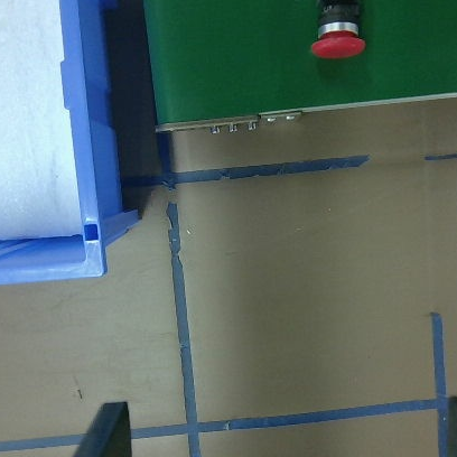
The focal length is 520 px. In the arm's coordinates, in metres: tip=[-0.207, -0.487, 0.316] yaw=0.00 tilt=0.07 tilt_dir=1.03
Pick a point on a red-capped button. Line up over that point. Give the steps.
Red-capped button: pixel (336, 45)
Where the gripper would land: (247, 270)
Gap right in the image: about 0.064 m
Gap up in the image: about 0.176 m
Image right, in the arm's axes = (cos(yaw), sin(yaw)) = (cos(0.00), sin(0.00)) = (1.000, 0.000)
Image up, in the arm's axes = (-sin(yaw), cos(yaw)) = (0.000, 1.000)
Move = gap right * image right + gap up * image up = 0.064 * (1.000, 0.000) + 0.176 * (0.000, 1.000) = (0.064, 0.176) m
Target = tip + move = (-0.207, -0.487) + (0.064, 0.176) = (-0.143, -0.311) m
Distance to move = sqrt(0.064^2 + 0.176^2) = 0.187 m
Already lined up (within 0.02 m)? 0.187 >= 0.02, so no
